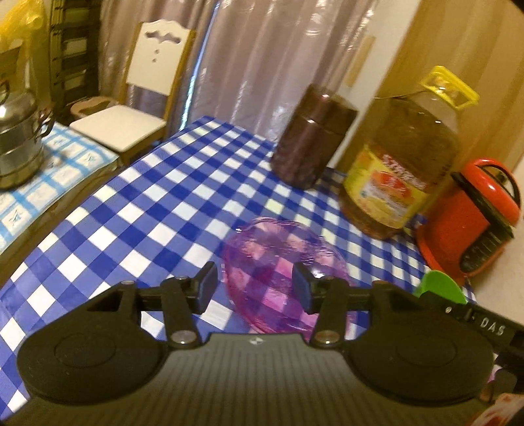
Which appears later when sweeping across the photo from left to right, the brown canister or the large oil bottle at x=403, y=164?
Answer: the large oil bottle
Which way, right or left, should you tell someone standing in front of the camera and facing it to turn so the large oil bottle at x=403, y=164 is straight ahead?
Answer: left
Suppose I mirror this picture across its horizontal axis. Would the green bowl at x=439, y=285 then appear on the right or left?
Answer: right
